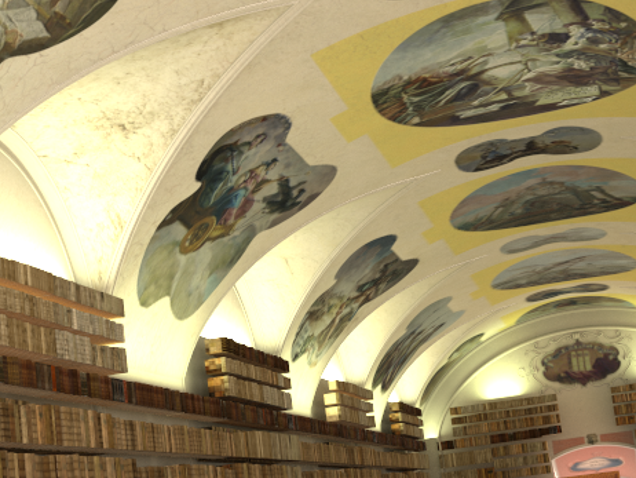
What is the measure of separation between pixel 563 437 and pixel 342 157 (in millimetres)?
22892

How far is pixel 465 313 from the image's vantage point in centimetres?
3369

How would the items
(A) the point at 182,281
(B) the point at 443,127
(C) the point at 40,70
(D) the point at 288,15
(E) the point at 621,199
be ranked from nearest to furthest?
(C) the point at 40,70 < (D) the point at 288,15 < (A) the point at 182,281 < (B) the point at 443,127 < (E) the point at 621,199

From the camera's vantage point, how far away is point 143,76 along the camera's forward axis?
13610mm

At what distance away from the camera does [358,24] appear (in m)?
14.1

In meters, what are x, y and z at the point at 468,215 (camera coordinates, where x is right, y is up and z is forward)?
(2.96, 0.45, 24.00)

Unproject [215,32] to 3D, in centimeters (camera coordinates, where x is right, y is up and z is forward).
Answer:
(-109, 218, 1316)

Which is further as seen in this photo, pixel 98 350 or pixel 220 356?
pixel 220 356

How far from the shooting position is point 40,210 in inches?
581

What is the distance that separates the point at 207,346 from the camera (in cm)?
1888

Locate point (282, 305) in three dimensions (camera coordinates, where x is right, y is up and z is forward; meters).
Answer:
(-0.65, -1.22, 22.52)

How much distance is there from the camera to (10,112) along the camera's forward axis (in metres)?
11.6

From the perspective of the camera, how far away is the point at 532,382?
38.9m

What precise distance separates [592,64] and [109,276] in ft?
22.9

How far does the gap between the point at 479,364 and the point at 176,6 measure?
28.9m

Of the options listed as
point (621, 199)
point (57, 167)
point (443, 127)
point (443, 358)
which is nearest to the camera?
point (57, 167)

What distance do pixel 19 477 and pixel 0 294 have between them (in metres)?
1.80

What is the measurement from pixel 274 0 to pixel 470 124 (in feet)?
21.2

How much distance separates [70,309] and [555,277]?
70.4 feet

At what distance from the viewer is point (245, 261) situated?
61.8 ft

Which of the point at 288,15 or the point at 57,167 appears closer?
the point at 288,15

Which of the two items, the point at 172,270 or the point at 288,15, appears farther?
the point at 172,270

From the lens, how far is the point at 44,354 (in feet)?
41.7
